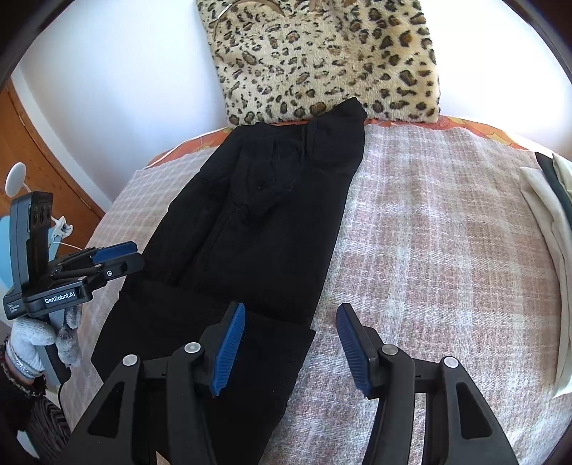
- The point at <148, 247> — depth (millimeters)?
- 217 mm
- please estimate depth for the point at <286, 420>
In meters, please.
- 0.099 m
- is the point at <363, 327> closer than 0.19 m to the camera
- Yep
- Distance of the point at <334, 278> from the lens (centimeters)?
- 14.1 cm
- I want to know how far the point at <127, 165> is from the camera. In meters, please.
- 0.791 m
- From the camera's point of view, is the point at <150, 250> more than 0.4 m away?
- Nope
